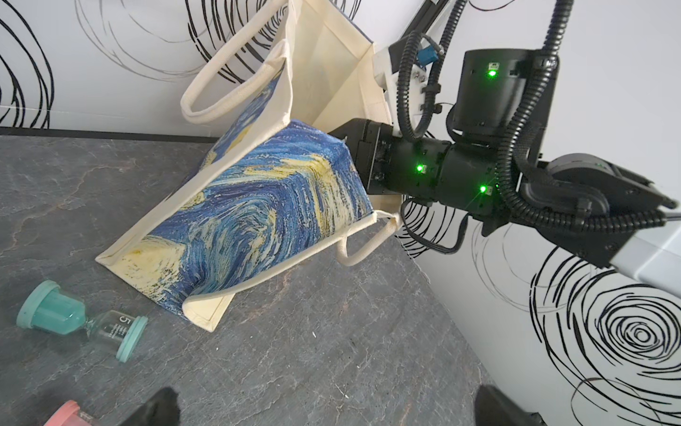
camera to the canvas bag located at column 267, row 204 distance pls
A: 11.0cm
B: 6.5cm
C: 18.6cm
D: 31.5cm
D

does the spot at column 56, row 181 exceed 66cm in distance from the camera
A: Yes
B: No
B

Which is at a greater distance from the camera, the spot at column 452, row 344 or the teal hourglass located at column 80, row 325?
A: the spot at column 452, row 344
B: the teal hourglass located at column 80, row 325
A

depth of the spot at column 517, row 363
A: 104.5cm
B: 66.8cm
B

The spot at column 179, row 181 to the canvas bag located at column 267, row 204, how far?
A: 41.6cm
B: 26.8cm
B

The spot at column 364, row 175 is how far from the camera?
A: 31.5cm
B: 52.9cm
A

